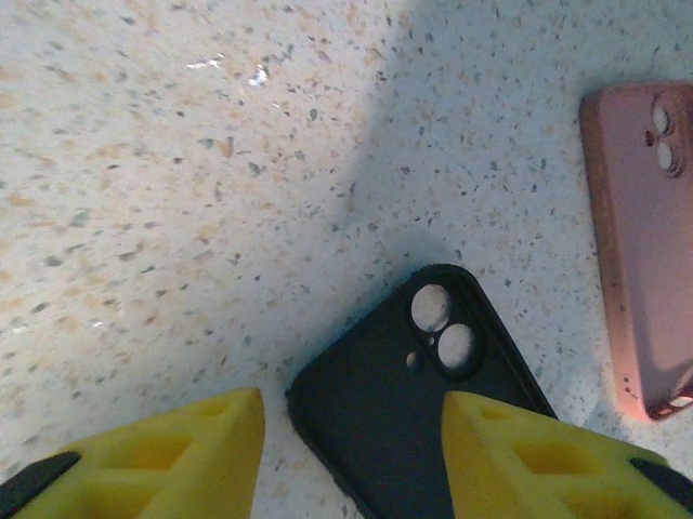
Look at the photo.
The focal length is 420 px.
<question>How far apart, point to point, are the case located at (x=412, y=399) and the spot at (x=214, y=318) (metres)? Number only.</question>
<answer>0.069</answer>
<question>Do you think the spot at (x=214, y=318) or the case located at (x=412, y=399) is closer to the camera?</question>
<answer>spot at (x=214, y=318)</answer>
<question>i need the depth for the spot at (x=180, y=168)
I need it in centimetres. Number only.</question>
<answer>11.4</answer>
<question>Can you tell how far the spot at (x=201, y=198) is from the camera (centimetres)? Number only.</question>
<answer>11.6</answer>
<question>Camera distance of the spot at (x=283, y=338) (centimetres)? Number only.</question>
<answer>12.4</answer>
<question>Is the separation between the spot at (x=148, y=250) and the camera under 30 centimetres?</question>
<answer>yep</answer>
